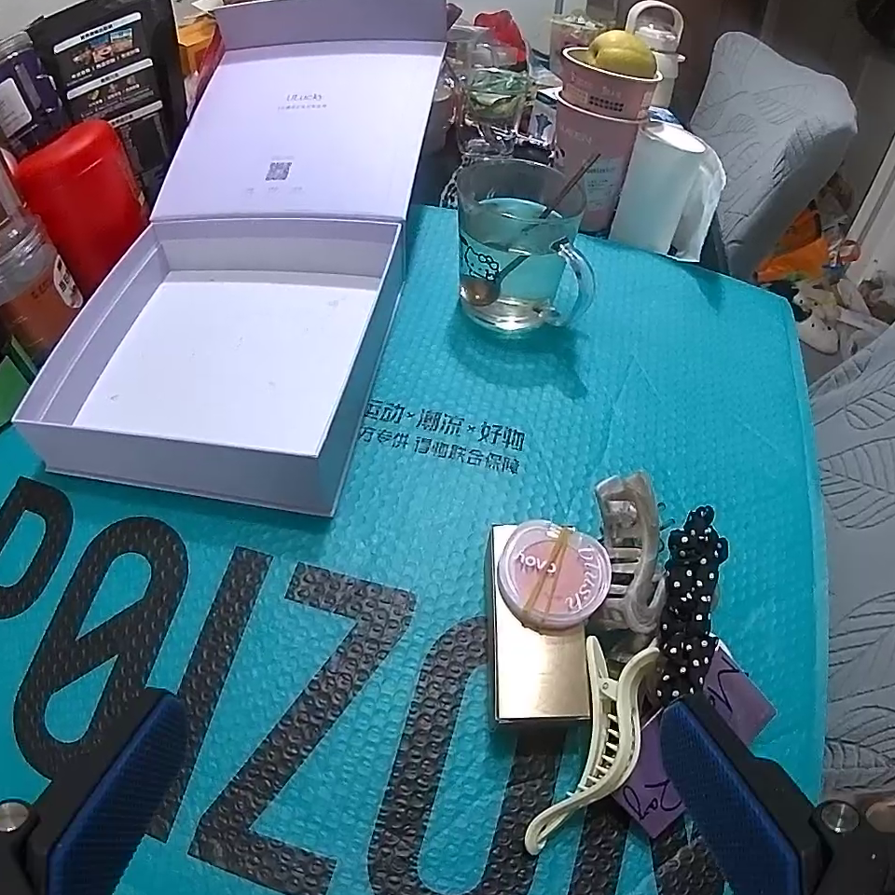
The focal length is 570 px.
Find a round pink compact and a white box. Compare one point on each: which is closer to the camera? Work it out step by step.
Round pink compact: at (551, 572), depth ≈ 26.2 cm
White box: at (220, 366), depth ≈ 38.5 cm
Compare the depths: 26.2 < 38.5
Answer: round pink compact
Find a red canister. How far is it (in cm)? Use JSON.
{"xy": [80, 185], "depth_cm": 34.1}
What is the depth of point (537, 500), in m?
0.336
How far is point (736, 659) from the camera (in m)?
0.288
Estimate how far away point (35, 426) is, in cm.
30.0
